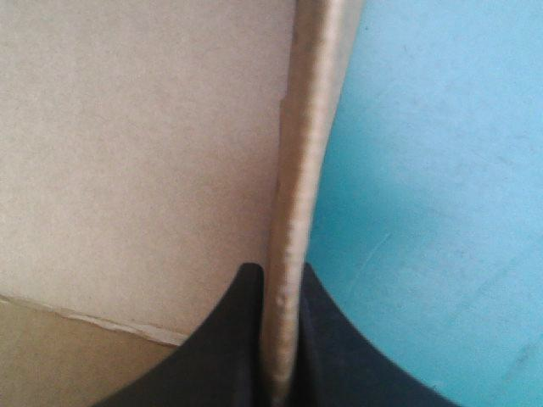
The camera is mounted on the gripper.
Q1. Give me the depth of the point at column 529, row 128.
A1. 15.4 centimeters

Q2. Give me the depth of the point at column 467, row 177.
A2. 16.0 centimeters

Q3. Give me the depth of the point at column 193, row 242.
A3. 17.4 centimeters

Q4. Give me the depth of the point at column 370, row 276.
A4. 17.1 centimeters

